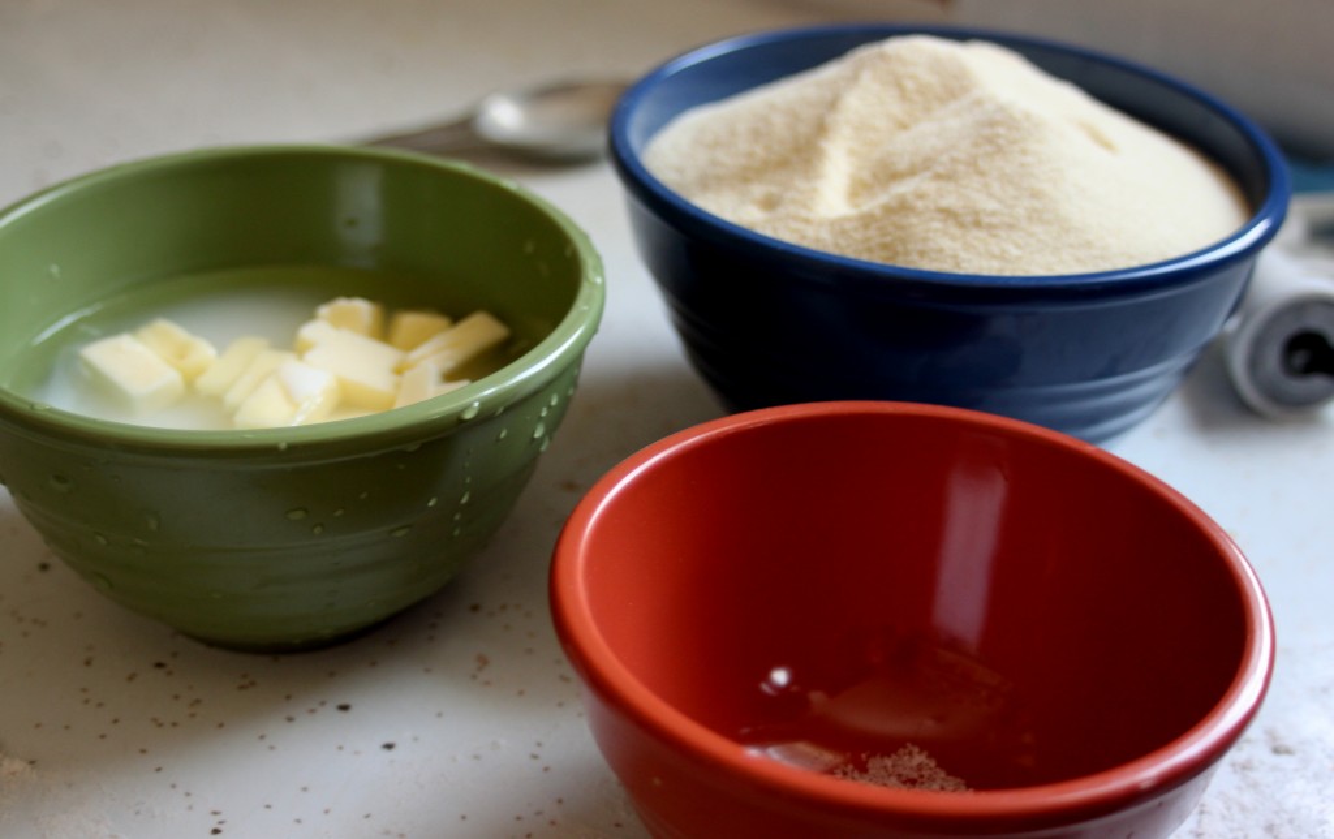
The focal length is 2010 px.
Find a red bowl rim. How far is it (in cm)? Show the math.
Position in the image: (872, 796)
Opposite edges: (551, 589), (1256, 711)
Size in the image = √((1256 - 551)² + (711 - 589)²) = 715 px
Real size ≈ 13.1 cm
Distance from the camera = focal length · real size / size in the image = 2010 · 13.1 / 715 = 36.8 cm
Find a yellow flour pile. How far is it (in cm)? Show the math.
Position in the image: (945, 164)
Opposite edges: (657, 137), (1243, 202)
Size in the image = √((1243 - 657)² + (202 - 137)²) = 590 px
Real size ≈ 15.1 cm
Distance from the camera = focal length · real size / size in the image = 2010 · 15.1 / 590 = 51.4 cm
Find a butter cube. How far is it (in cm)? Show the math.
Position in the image: (460, 341)
Opposite edges: (403, 366), (506, 326)
Size in the image = √((506 - 403)² + (366 - 326)²) = 110 px
Real size ≈ 2.8 cm
Distance from the camera = focal length · real size / size in the image = 2010 · 2.8 / 110 = 51.2 cm
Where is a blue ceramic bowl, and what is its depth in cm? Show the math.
Position in the image: (932, 313)
Opposite edges: (637, 242), (1240, 291)
Size in the image = √((1240 - 637)² + (291 - 242)²) = 605 px
Real size ≈ 14.4 cm
Distance from the camera = focal length · real size / size in the image = 2010 · 14.4 / 605 = 47.8 cm
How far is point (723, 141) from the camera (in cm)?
53.9
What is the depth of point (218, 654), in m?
0.471
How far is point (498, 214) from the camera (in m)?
0.520
